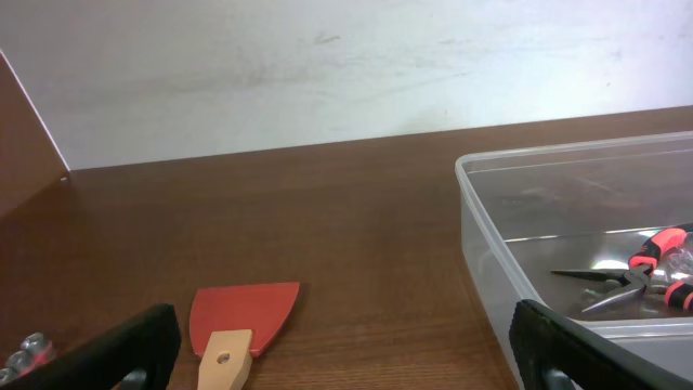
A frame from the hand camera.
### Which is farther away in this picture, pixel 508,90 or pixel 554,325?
pixel 508,90

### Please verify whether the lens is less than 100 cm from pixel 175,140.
Yes.

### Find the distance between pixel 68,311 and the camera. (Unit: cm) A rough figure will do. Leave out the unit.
34

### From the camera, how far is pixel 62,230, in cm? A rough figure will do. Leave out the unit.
48

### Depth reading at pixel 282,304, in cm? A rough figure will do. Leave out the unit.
30

